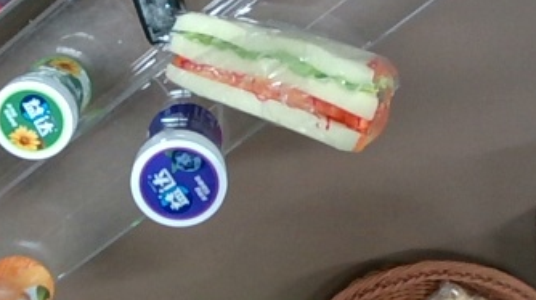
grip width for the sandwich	2 inches
